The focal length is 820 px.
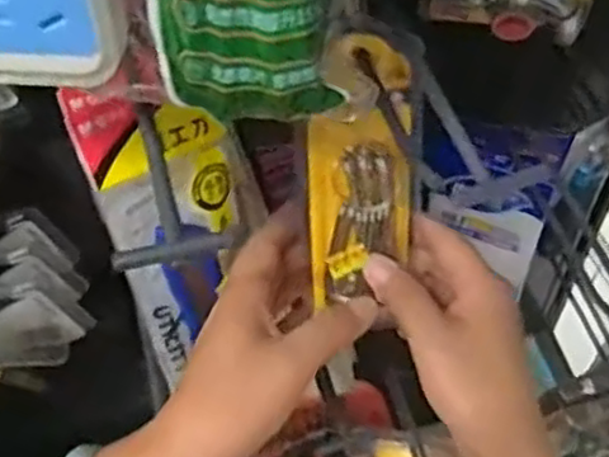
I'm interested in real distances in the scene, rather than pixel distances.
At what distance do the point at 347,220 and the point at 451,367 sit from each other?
0.295 feet

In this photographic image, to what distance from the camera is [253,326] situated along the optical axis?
1.199 ft

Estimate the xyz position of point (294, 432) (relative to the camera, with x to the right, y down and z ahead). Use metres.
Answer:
(-0.013, 0.295, 1.186)

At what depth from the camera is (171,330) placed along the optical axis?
1.377 feet

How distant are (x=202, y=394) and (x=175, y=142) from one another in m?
0.110

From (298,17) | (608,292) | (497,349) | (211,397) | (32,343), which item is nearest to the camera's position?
(298,17)

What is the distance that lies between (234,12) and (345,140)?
0.662 ft

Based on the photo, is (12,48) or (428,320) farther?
(428,320)

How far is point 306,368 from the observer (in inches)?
14.14

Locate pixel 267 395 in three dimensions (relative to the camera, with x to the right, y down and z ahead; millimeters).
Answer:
(-16, 73, 357)

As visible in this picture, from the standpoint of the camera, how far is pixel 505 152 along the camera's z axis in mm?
652

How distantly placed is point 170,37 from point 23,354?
43.5 centimetres

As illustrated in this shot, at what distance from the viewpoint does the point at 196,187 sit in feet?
1.234

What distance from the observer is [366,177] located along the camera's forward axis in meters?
0.400

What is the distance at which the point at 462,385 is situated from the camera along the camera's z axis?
393 mm

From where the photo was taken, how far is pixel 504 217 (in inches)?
26.58

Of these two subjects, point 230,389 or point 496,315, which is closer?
point 230,389

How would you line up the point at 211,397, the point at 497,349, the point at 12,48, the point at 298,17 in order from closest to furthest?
the point at 298,17, the point at 12,48, the point at 211,397, the point at 497,349

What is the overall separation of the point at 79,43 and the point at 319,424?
40.11 inches

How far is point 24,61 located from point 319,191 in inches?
7.82

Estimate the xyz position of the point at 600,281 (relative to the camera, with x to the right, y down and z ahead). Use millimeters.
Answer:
(409, 73, 1105)

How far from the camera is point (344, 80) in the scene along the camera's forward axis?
1.286ft

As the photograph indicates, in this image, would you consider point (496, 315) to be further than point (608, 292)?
No
